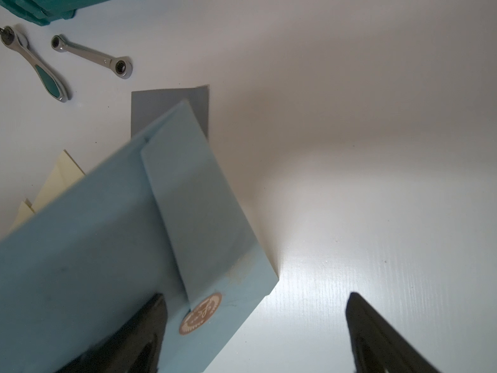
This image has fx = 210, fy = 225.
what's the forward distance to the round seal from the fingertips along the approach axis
0.027 m.

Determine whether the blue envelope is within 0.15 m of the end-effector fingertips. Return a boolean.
True

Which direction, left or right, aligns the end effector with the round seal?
Left.

